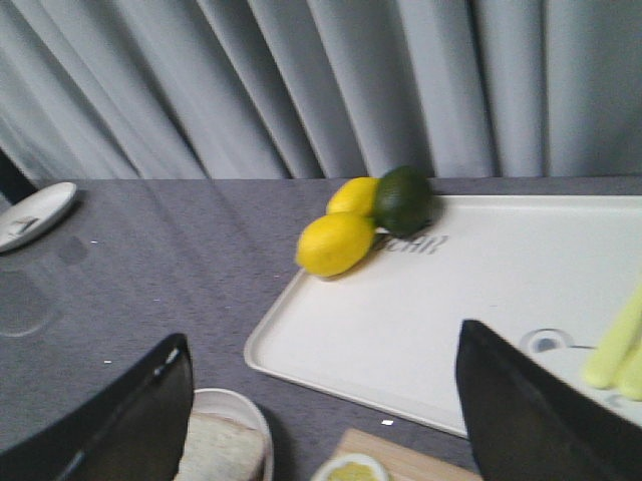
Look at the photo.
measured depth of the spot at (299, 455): 39.6 cm
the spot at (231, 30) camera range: 64.2 cm
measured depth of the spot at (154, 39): 69.7 cm
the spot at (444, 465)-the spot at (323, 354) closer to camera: the spot at (444, 465)
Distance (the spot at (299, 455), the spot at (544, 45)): 42.5 cm
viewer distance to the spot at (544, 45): 46.6 cm
